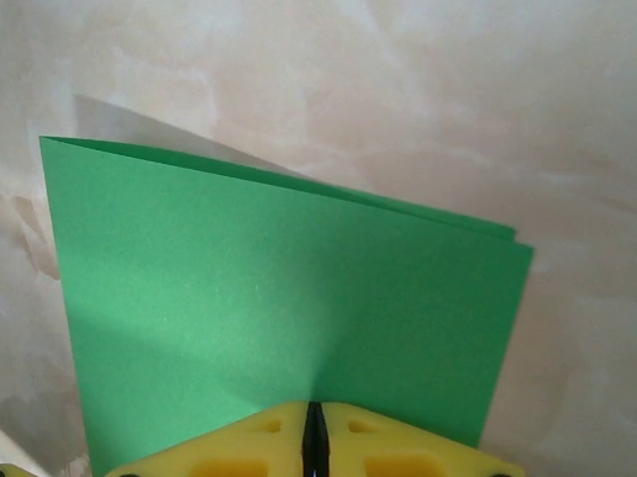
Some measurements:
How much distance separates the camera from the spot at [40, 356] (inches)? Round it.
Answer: Around 6in.
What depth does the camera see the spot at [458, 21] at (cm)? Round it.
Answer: Around 6cm.
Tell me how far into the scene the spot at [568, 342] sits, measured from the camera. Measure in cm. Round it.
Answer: Around 7cm.
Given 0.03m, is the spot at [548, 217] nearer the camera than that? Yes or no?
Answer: No.
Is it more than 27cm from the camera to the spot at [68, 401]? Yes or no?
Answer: No.
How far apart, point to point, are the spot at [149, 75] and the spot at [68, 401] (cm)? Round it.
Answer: Around 10cm.
